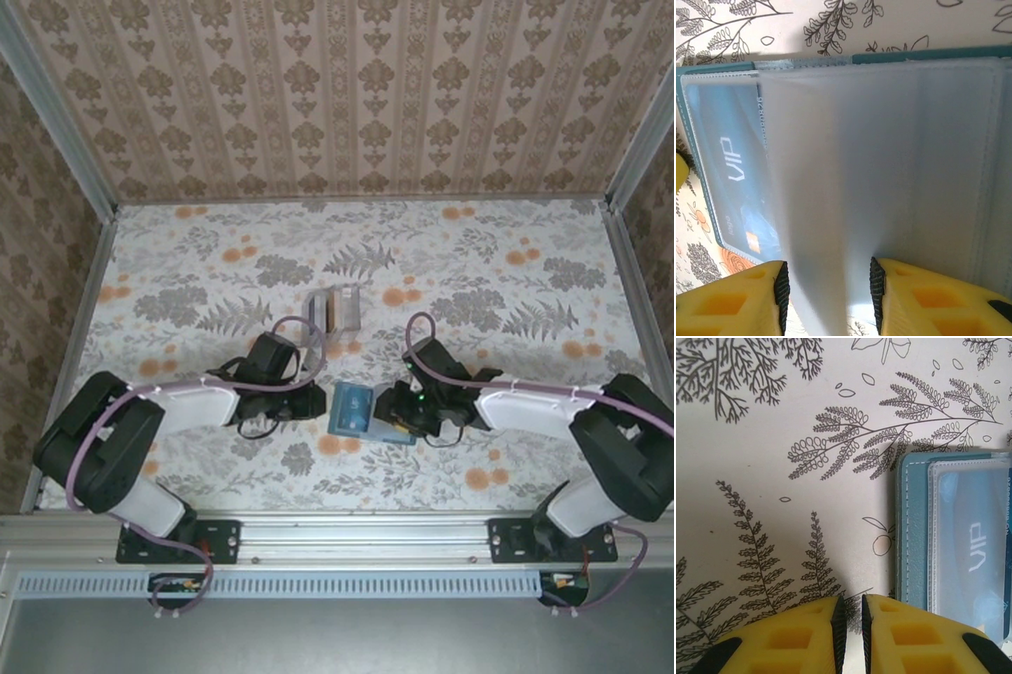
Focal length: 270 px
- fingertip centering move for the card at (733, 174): Left by 4 centimeters and up by 2 centimeters.
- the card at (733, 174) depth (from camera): 12 centimeters.
